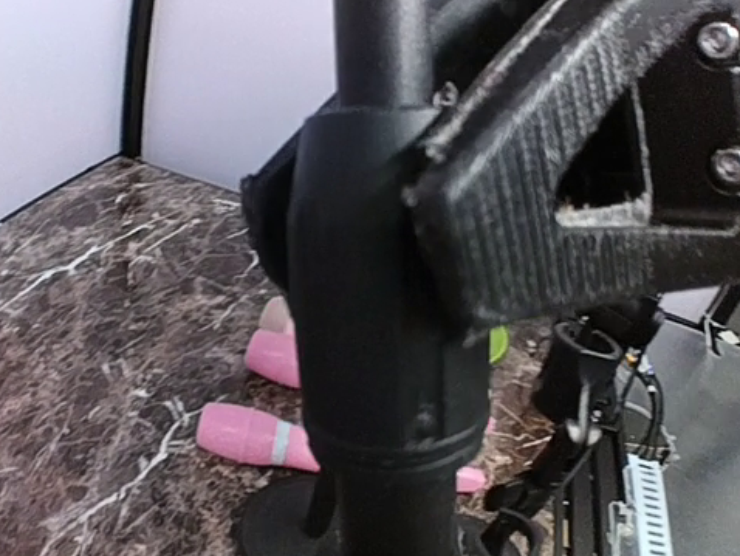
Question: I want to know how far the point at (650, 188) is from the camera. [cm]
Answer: 8 cm

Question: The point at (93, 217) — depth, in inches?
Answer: 25 in

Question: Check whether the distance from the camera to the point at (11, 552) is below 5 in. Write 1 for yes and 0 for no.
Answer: 0

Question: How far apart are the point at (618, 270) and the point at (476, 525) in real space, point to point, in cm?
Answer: 38 cm

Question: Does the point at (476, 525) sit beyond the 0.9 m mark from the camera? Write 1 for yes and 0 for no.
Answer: 0

